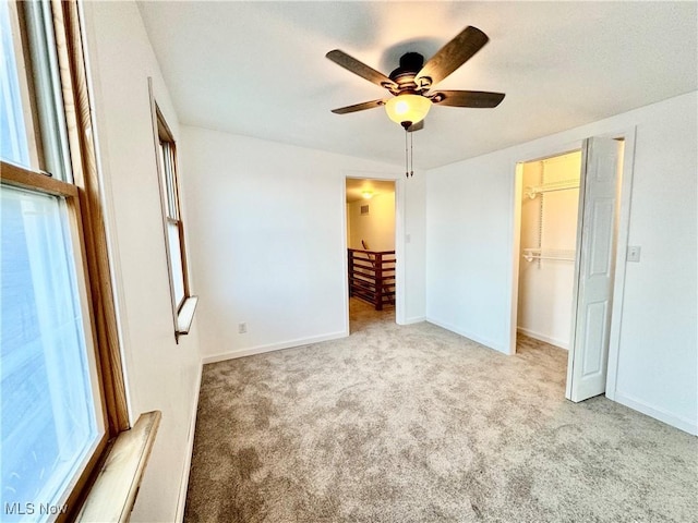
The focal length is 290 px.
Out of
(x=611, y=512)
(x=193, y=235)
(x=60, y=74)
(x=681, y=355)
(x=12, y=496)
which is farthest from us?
(x=193, y=235)

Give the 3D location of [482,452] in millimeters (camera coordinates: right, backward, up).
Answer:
(792, -1725, -1135)

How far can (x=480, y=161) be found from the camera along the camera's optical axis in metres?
3.24

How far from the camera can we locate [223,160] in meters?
2.92

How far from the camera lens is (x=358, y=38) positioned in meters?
1.44

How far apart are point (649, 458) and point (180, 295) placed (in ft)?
10.6

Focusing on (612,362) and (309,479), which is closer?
(309,479)

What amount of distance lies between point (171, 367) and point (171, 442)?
1.08 ft

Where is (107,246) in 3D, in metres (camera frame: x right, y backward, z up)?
(-0.65, -0.78, 0.04)

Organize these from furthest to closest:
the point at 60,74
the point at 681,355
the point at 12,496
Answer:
the point at 681,355 > the point at 60,74 > the point at 12,496

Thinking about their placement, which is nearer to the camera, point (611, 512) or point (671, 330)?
point (611, 512)

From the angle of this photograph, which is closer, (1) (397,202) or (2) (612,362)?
(2) (612,362)

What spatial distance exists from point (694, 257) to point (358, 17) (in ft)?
8.01

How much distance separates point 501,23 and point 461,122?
3.71ft

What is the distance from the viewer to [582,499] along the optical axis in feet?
4.66

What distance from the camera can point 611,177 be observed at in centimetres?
215

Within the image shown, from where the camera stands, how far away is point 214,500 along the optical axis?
4.77 ft

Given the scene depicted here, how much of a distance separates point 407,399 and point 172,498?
5.25ft

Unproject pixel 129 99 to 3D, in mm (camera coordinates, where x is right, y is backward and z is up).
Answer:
(-830, -1098, 611)

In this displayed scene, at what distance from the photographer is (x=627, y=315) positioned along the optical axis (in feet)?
7.06

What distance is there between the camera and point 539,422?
1.99 meters

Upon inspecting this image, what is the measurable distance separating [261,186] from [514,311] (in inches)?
117

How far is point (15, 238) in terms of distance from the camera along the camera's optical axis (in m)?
0.56
